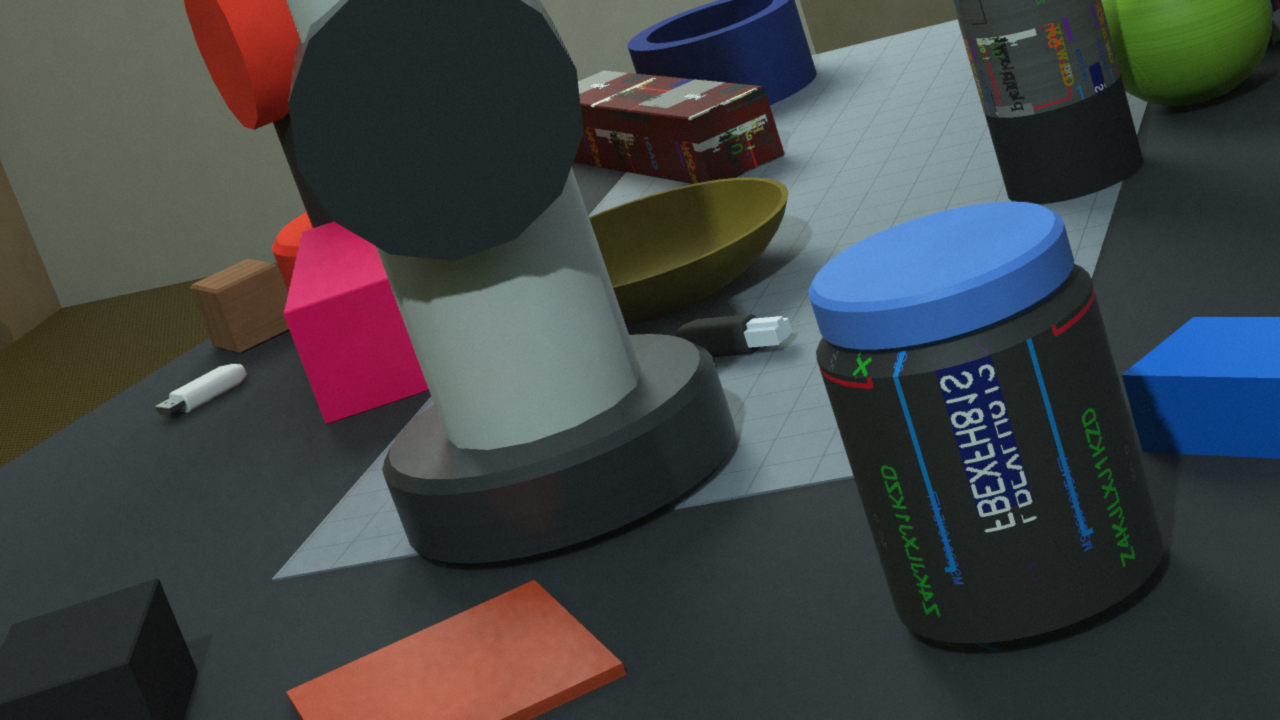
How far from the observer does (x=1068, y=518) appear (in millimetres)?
663

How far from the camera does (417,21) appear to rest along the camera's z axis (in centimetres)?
79.7

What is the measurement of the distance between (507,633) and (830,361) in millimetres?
174

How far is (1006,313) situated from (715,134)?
1.974 ft

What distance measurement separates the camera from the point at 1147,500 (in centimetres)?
68.7

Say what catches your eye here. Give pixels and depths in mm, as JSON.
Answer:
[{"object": "box", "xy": [675, 127], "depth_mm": 1250}, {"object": "plug", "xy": [203, 390], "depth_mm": 1166}]

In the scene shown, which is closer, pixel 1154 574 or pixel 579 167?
pixel 1154 574

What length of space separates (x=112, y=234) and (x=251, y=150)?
0.409 meters

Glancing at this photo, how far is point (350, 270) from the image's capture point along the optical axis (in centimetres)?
109.4

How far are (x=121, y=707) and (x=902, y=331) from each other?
29.4cm

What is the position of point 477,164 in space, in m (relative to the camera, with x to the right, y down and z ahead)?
(-0.054, -0.065, 0.813)

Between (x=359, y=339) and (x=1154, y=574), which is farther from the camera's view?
(x=359, y=339)

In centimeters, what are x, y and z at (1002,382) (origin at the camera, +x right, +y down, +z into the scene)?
(9.6, 0.6, 64.8)

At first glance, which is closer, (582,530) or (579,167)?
(582,530)

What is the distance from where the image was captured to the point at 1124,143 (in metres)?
1.040

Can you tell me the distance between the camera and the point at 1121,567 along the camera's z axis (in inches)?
26.52

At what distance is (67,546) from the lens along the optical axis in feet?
3.392

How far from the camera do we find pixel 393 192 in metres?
0.812
